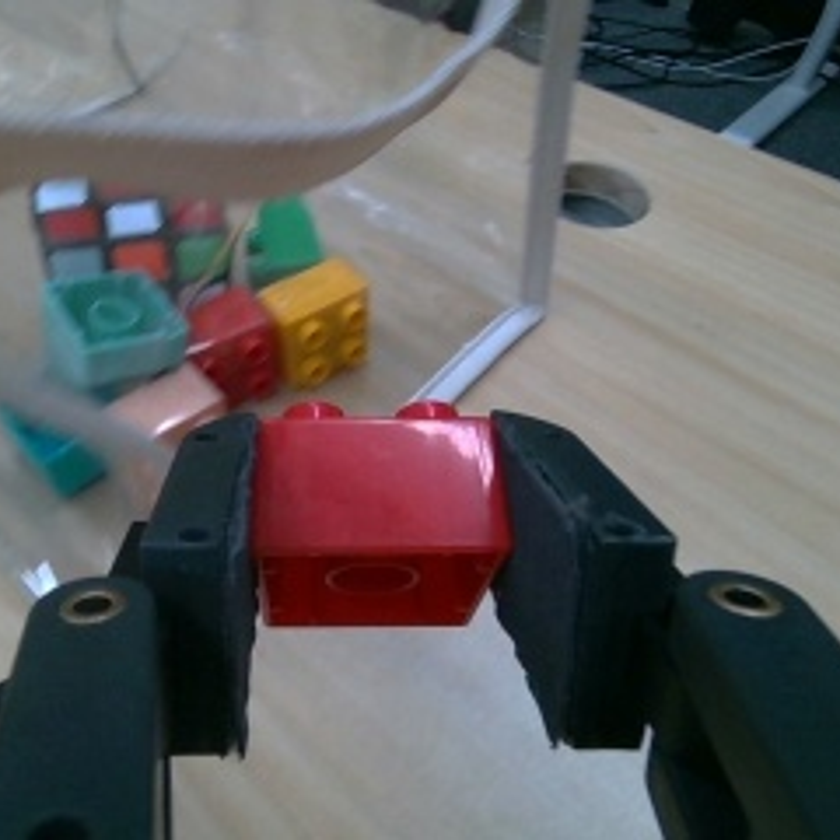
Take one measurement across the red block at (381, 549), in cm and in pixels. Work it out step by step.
Real size ≈ 2.7 cm
Edges: (381, 421), (381, 624)
Size in the image = 624 - 421 = 203 px
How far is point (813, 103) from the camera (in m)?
1.59
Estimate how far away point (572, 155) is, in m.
0.35
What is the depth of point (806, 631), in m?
0.06
